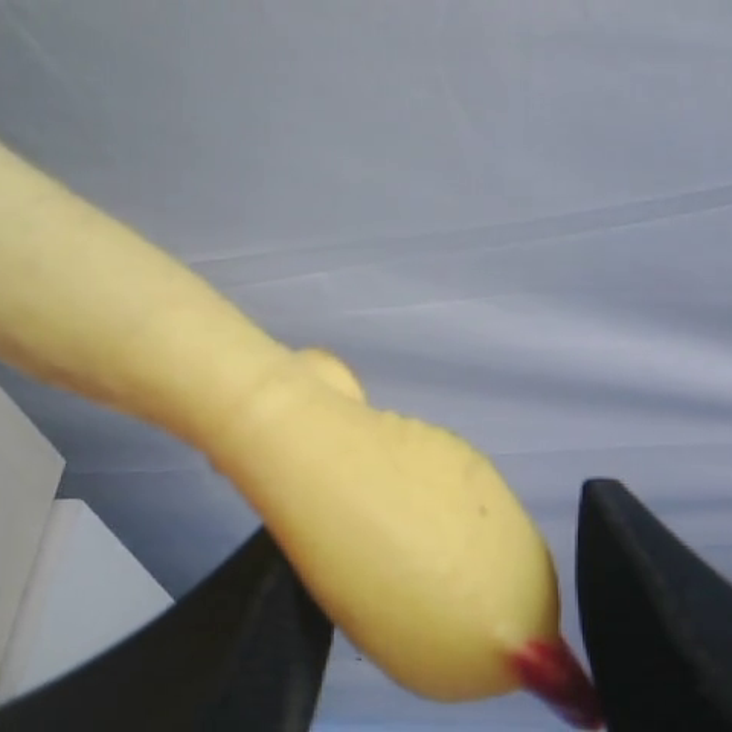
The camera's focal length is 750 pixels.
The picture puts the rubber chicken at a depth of 0.09 m.
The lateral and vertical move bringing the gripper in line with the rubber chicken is 0.01 m to the left and 0.02 m up.
